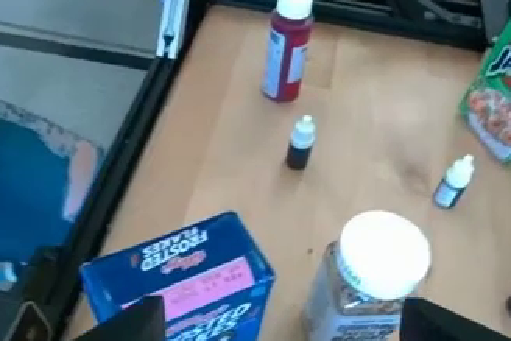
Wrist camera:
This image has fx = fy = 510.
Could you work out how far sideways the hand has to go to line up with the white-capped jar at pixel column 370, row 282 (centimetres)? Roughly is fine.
right: 5 cm
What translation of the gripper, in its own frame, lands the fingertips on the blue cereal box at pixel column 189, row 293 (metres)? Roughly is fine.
left: 0.03 m; down: 0.04 m; forward: 0.09 m
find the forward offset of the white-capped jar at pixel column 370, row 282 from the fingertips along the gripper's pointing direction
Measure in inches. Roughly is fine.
5 in
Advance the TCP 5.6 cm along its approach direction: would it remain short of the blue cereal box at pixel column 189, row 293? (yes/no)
yes
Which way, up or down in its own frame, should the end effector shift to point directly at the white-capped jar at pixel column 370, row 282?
down
